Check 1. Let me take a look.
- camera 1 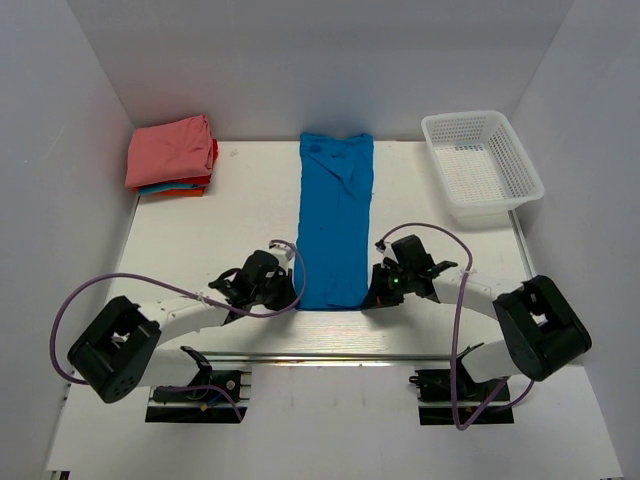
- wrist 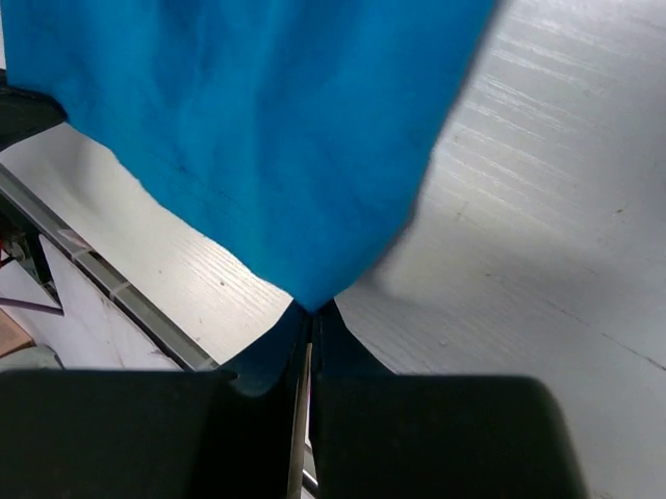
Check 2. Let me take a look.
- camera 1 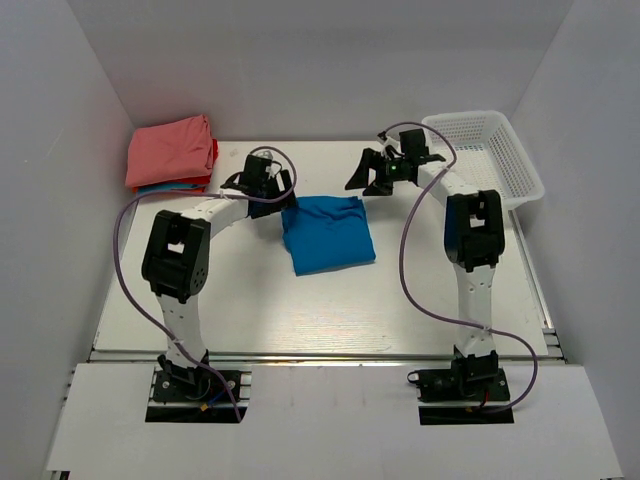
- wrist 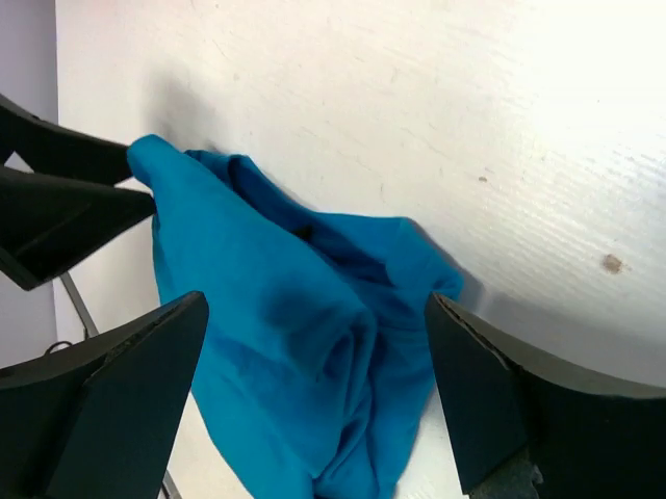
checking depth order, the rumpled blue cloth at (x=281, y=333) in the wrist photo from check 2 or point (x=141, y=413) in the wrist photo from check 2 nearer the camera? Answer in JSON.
{"result": "point (x=141, y=413) in the wrist photo from check 2"}

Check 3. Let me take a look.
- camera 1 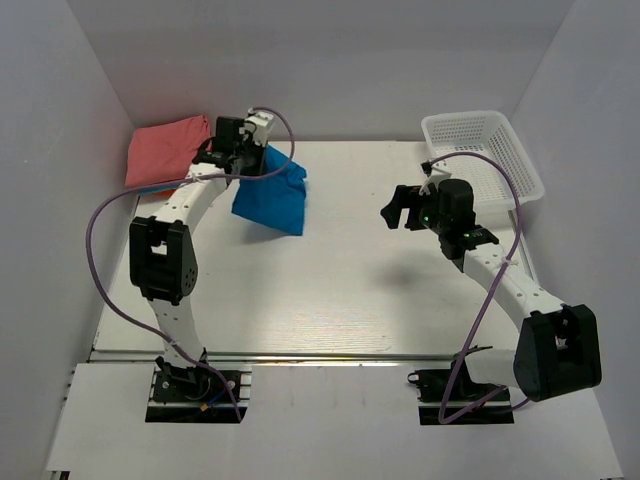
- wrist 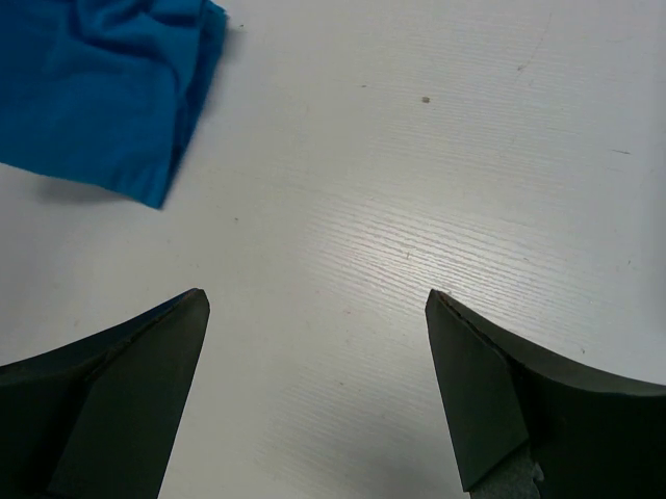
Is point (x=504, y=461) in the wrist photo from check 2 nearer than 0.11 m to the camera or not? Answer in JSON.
{"result": true}

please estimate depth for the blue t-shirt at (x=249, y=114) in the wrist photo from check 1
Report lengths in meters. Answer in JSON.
{"result_m": 0.134}

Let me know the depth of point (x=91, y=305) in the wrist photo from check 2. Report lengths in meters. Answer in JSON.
{"result_m": 0.652}

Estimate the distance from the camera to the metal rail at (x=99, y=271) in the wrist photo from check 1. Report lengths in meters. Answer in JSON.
{"result_m": 0.305}

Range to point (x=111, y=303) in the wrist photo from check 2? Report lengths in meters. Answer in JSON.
{"result_m": 0.567}

